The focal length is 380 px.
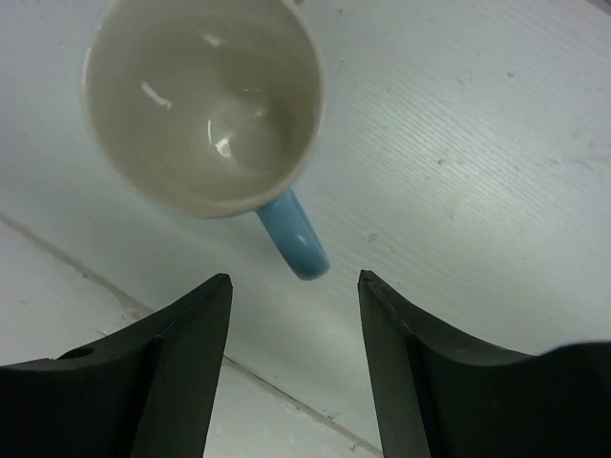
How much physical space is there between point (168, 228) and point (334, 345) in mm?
127

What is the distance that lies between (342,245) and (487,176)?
95mm

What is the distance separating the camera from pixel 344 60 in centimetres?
21.6

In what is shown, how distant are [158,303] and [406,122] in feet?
0.618

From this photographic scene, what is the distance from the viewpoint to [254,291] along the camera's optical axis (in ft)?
0.771

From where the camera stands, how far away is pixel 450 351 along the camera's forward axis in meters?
0.070

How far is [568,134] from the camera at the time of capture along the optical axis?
218mm

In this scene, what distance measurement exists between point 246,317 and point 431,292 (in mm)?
116

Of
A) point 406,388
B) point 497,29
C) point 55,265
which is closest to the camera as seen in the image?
point 406,388

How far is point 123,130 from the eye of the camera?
5.27 inches

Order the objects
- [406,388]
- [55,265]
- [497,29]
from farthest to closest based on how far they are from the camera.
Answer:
1. [55,265]
2. [497,29]
3. [406,388]

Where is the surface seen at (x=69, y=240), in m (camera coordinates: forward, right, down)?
(0.234, -0.149, 0.006)

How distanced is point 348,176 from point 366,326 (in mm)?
112

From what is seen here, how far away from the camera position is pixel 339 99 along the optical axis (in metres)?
0.219

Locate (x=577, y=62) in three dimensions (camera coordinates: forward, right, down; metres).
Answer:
(0.213, 0.154, -0.097)

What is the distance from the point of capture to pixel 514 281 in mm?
230

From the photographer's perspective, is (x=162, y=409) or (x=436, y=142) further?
(x=436, y=142)

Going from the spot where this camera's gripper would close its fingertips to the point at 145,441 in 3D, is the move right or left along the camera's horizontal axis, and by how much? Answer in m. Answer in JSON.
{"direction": "left", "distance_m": 0.027}

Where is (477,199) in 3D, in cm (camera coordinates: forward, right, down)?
(22.4, 10.2, -1.9)

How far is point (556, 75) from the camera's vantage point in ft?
0.703

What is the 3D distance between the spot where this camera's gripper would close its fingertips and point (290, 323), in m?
0.096

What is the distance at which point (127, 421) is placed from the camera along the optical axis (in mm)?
65

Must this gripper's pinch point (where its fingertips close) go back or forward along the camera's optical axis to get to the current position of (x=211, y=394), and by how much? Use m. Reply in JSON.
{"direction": "back", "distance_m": 0.031}

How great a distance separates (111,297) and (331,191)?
6.02 inches

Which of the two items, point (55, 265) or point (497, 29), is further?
point (55, 265)

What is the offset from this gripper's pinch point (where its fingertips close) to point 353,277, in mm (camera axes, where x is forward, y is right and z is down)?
(83, 34, 9)
